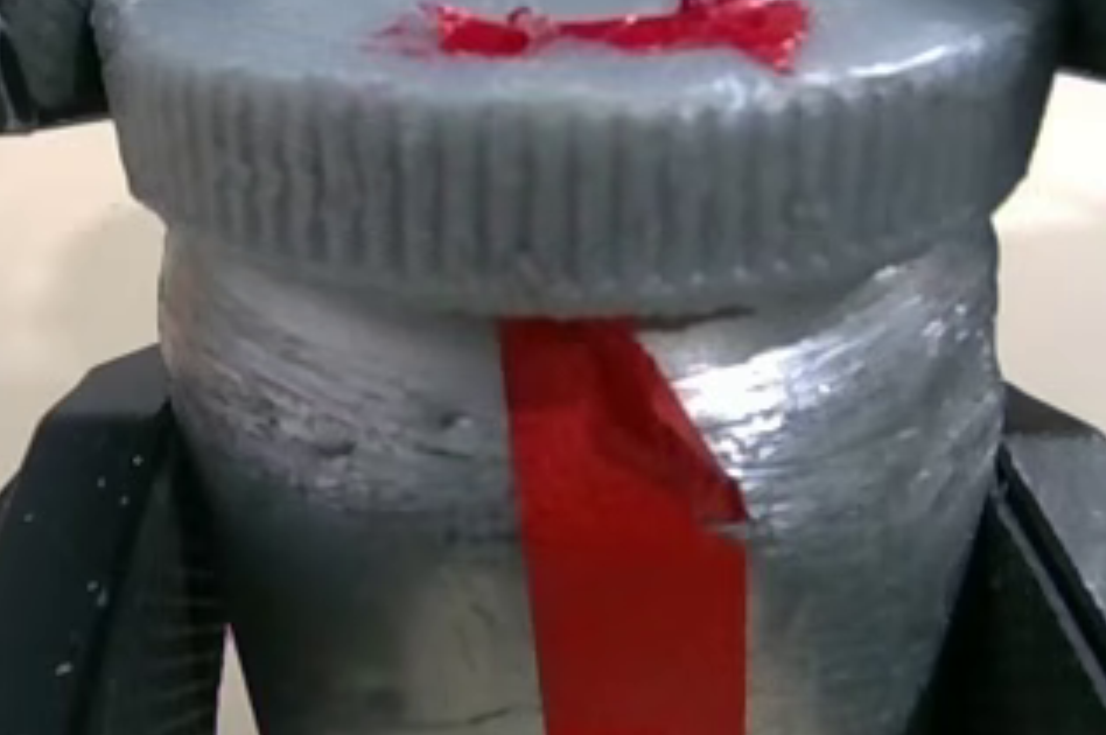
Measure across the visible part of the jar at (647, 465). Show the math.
True size ≈ 4.1 cm
Edges: (197, 465), (988, 465)
Apparent size = 988 − 197 = 791 px
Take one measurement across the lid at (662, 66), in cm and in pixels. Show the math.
True size ≈ 4.4 cm
Edges: (103, 66), (1051, 66)
Apparent size = 1051 − 103 = 948 px
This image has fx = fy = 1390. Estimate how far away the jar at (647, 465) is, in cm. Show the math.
Distance from the camera = focal length × true size / apparent size = 1390 × 4.1 / 791 = 7.2 cm
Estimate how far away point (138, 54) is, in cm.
6.4
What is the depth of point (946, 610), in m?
0.072
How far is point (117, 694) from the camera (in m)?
0.065
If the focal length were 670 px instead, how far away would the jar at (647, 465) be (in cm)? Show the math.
Distance from the camera = focal length × true size / apparent size = 670 × 4.1 / 791 = 3.5 cm
